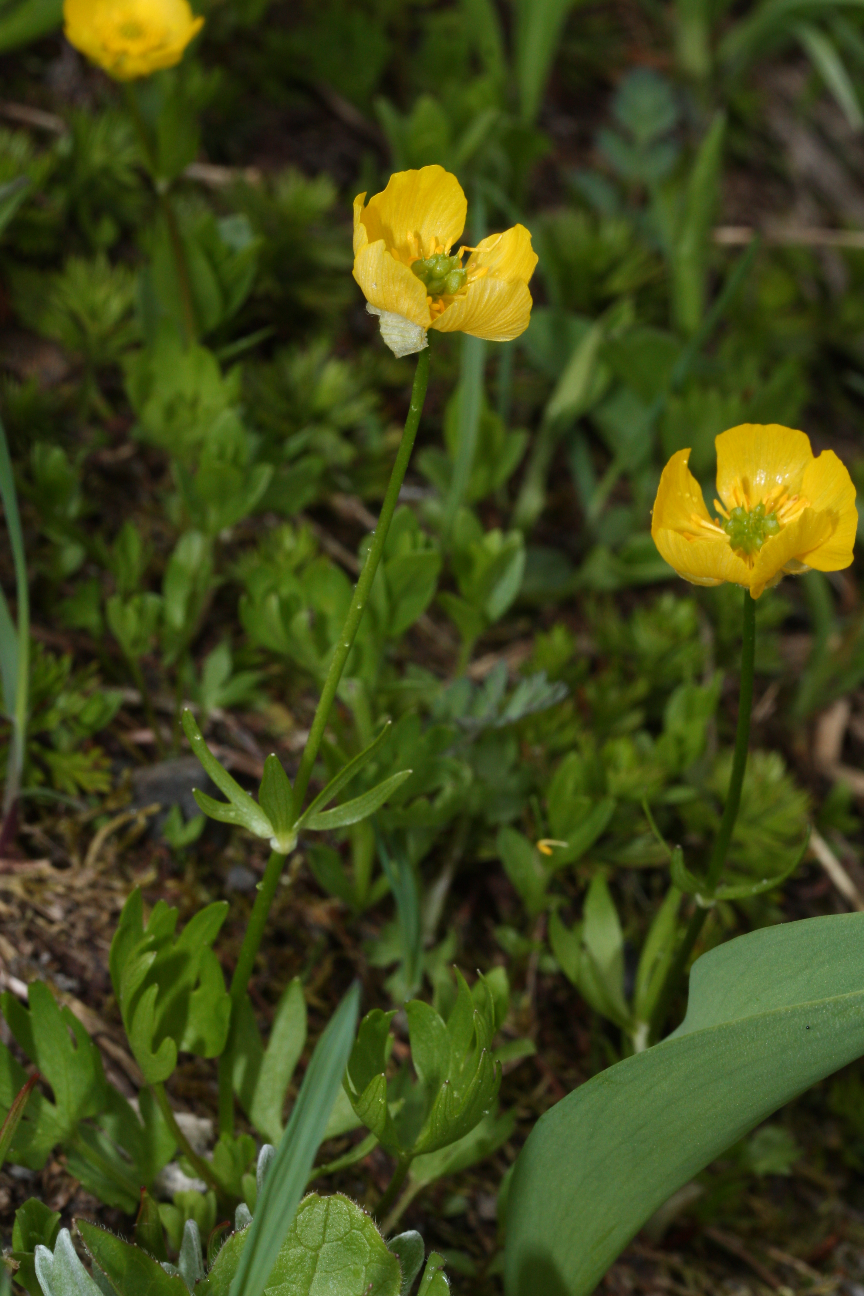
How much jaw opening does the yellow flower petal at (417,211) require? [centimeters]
1.6 cm

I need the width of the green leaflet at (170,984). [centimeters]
1.5 cm

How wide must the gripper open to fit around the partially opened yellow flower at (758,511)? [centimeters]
3.0 cm

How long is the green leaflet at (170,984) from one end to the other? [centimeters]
2.4 cm

